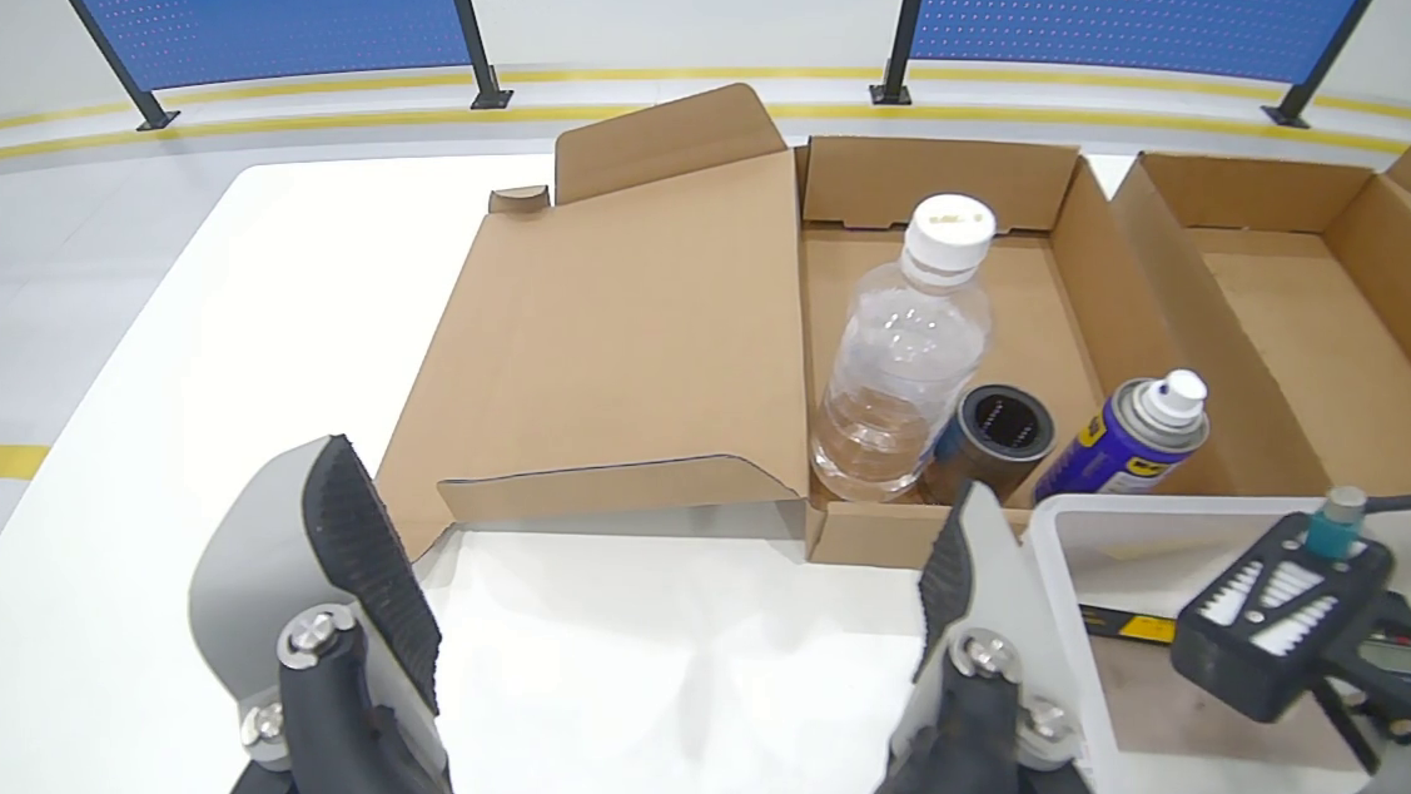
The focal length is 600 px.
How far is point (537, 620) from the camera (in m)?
0.337
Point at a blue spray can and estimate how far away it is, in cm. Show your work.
Position in the image: (1131, 441)
Endpoints: (1095, 416), (1161, 482)
Size in pixels = √((1161 - 1095)² + (482 - 416)²) = 93 px
Physical size ≈ 4.4 cm
Depth = focal length · physical size / size in pixels = 600 · 4.4 / 93 = 28.4 cm
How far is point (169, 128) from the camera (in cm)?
227.5
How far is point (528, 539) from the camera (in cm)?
36.3
